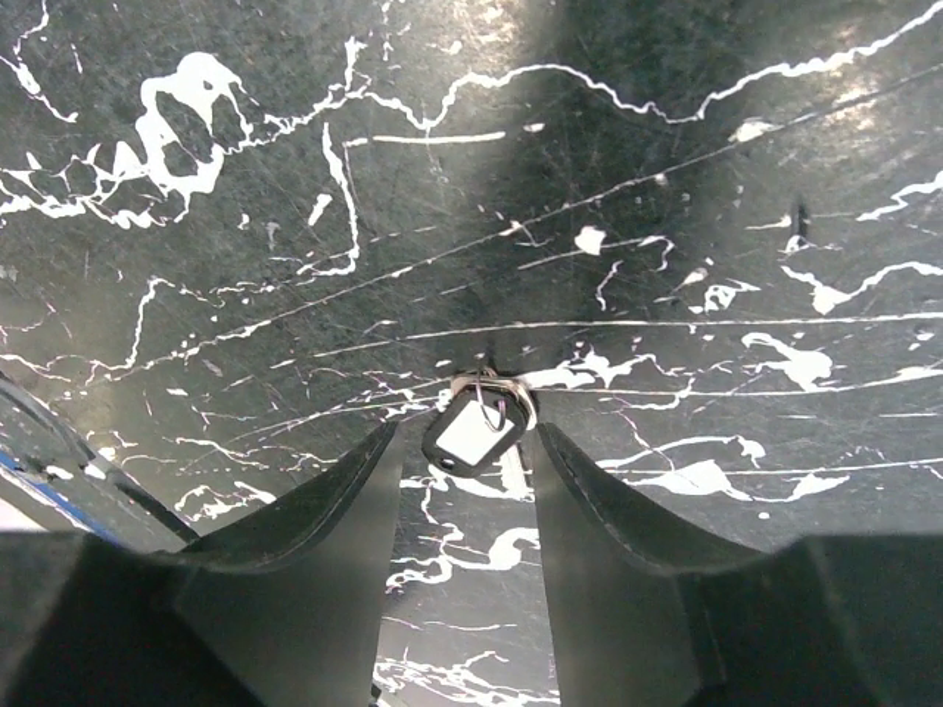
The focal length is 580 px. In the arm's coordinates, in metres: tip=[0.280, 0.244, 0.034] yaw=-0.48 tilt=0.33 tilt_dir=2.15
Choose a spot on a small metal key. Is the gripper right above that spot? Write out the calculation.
Small metal key: at (489, 413)
Going straight down, the gripper lands at: (483, 395)
Gap right in the picture: about 0.002 m
Gap up in the picture: about -0.007 m
Picture right, in the arm's axes = (cos(yaw), sin(yaw)) = (cos(-0.48), sin(-0.48)) = (0.887, -0.462)
Picture up, in the arm's axes = (-sin(yaw), cos(yaw)) = (0.462, 0.887)
Move = gap right * picture right + gap up * picture up = 0.002 * (0.887, -0.462) + (-0.007) * (0.462, 0.887) = (-0.001, -0.007) m
Target = tip + move = (0.280, 0.244) + (-0.001, -0.007) = (0.279, 0.237) m
Length of the move = sqrt((-0.001)^2 + (-0.007)^2) = 0.007 m
Lined up (within 0.02 m)? 0.007 < 0.02, so yes
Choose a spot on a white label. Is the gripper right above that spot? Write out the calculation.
White label: at (466, 438)
Going straight down, the gripper lands at: (483, 395)
Gap right in the picture: about -0.005 m
Gap up in the picture: about -0.021 m
Picture right, in the arm's axes = (cos(yaw), sin(yaw)) = (cos(-0.48), sin(-0.48)) = (0.887, -0.462)
Picture up, in the arm's axes = (-sin(yaw), cos(yaw)) = (0.462, 0.887)
Move = gap right * picture right + gap up * picture up = -0.005 * (0.887, -0.462) + (-0.021) * (0.462, 0.887) = (-0.014, -0.016) m
Target = tip + move = (0.280, 0.244) + (-0.014, -0.016) = (0.266, 0.228) m
Length of the move = sqrt((-0.014)^2 + (-0.016)^2) = 0.021 m
Lined up (within 0.02 m)? 0.021 >= 0.02, so no
